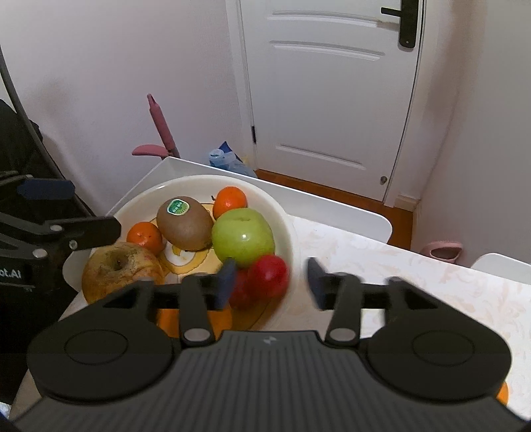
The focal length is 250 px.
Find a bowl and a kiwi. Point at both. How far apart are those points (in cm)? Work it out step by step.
Bowl: at (280, 213), depth ≈ 22.1 cm
Kiwi: at (184, 222), depth ≈ 21.3 cm
Gap in the image plane ≈ 8.6 cm
Depth gap = 22.1 − 21.3 = 0.8 cm
Distance = √(gap in the image plane² + depth gap²) = √(8.6² + 0.8²) = 8.6 cm
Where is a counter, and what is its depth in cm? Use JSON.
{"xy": [415, 266], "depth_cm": 20.4}
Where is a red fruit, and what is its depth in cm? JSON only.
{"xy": [269, 274], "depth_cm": 16.6}
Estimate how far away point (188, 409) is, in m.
0.032
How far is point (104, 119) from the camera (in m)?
0.580
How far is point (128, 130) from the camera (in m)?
0.681
